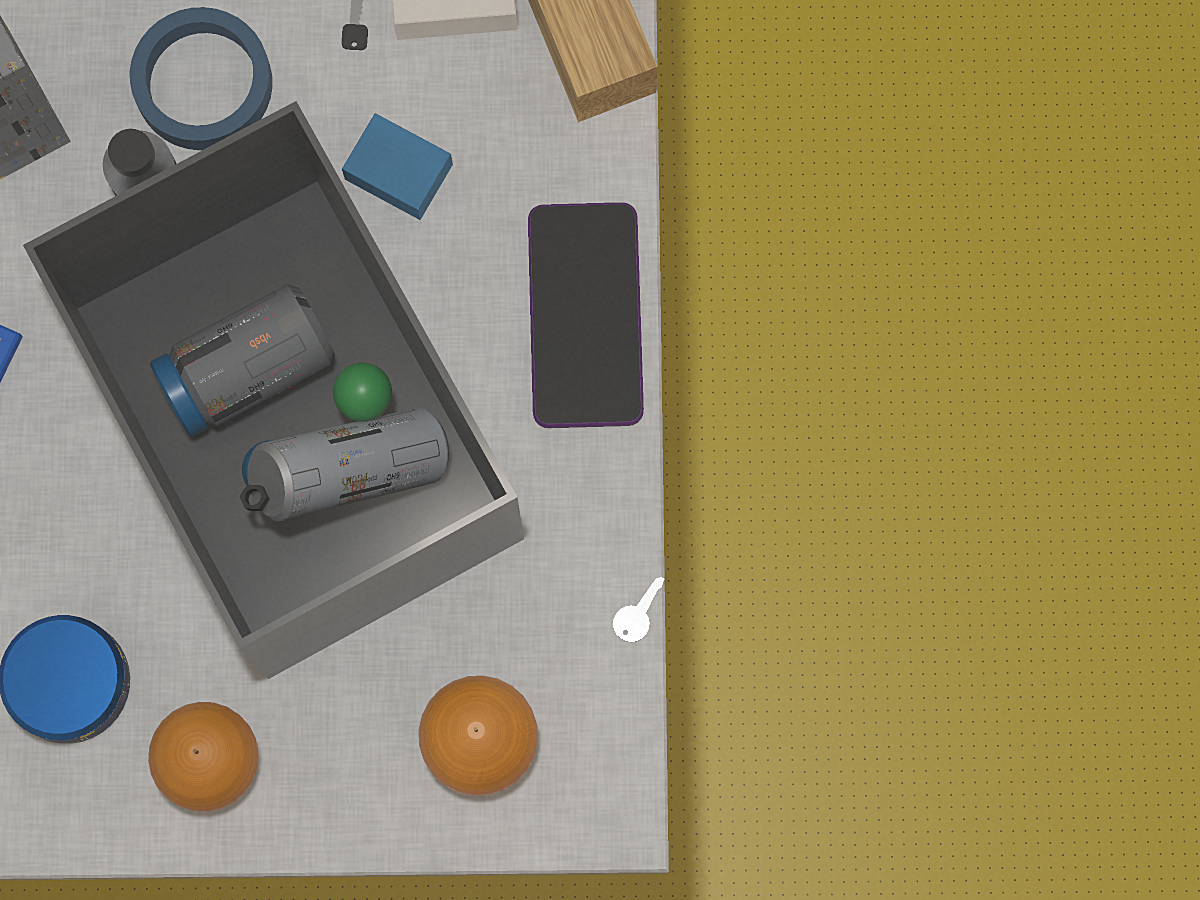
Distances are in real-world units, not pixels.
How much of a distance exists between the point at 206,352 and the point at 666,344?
0.96m

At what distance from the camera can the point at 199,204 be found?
2.01 metres

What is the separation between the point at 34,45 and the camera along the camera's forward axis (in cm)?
212.2

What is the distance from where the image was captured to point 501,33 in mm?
2124

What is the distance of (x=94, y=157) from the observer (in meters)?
2.11

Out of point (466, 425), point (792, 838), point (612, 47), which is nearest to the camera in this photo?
point (466, 425)

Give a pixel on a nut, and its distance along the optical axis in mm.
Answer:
[247, 494], 1962 mm

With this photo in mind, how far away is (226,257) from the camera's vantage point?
2.09 m

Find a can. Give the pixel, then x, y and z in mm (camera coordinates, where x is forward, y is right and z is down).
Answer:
(349, 463), at (1972, -166, 9)

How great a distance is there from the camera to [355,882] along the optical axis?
2820 millimetres

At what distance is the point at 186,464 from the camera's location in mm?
2062

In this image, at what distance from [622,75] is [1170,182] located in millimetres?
1049

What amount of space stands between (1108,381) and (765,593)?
0.40m

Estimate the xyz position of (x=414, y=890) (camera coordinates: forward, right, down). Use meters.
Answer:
(2.818, -0.176, 0.418)

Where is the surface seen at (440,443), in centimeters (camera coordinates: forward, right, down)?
(201.8, -10.8, -0.4)

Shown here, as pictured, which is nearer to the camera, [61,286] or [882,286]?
[61,286]

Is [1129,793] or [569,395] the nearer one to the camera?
[569,395]

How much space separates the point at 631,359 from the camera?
2070mm

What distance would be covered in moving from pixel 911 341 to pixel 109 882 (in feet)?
3.06
